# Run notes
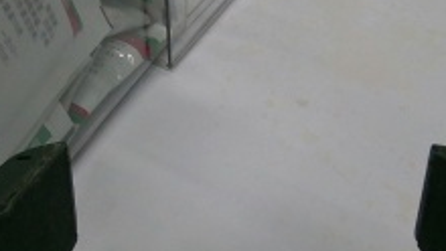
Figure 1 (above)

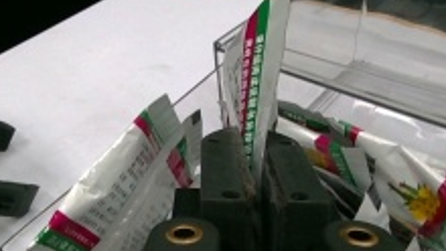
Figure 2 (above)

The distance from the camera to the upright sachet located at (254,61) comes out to 0.111 m.
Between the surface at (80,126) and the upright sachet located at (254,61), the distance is 0.294 m.
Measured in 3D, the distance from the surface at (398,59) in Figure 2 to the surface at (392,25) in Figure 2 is 0.032 m.
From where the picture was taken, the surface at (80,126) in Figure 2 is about 0.374 m away.
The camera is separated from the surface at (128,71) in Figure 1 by 0.200 m.
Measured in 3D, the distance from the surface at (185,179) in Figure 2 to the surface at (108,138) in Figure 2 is 0.181 m.
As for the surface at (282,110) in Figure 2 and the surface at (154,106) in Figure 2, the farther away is the surface at (282,110) in Figure 2.
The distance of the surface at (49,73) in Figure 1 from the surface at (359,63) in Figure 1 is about 0.154 m.
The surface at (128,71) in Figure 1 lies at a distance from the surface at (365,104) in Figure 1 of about 0.112 m.
